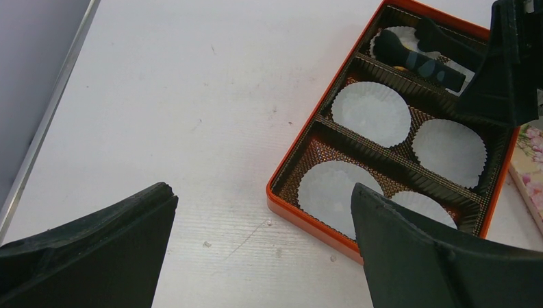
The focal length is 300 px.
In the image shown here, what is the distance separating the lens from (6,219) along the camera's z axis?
0.341 m

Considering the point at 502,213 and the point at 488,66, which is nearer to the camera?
the point at 488,66

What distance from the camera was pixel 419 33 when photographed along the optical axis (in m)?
0.394

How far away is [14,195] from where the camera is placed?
0.356 m

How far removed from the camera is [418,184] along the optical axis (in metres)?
0.320

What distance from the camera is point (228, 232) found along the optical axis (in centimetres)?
32.7

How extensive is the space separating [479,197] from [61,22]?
599 millimetres

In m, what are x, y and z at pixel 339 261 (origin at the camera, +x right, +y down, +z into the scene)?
(0.072, 0.114, 0.315)

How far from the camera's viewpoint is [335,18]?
1.471ft

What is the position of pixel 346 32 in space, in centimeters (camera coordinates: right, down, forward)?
(11.2, -17.9, 43.8)

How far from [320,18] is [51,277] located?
46.4cm

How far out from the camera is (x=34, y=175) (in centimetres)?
35.2

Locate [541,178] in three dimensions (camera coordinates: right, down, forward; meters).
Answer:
(0.318, 0.029, 0.347)

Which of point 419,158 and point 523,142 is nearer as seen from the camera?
point 419,158

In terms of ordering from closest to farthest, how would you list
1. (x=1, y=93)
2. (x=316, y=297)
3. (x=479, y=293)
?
(x=479, y=293) → (x=316, y=297) → (x=1, y=93)

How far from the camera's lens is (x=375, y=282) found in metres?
0.113

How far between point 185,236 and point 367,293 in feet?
0.661

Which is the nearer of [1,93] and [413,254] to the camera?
[413,254]

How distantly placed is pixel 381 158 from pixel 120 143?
0.313 metres

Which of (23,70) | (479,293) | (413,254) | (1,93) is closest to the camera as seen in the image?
(479,293)

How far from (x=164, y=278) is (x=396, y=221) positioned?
28.5 cm

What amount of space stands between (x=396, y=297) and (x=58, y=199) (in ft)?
1.247

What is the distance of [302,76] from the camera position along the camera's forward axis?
0.407 metres
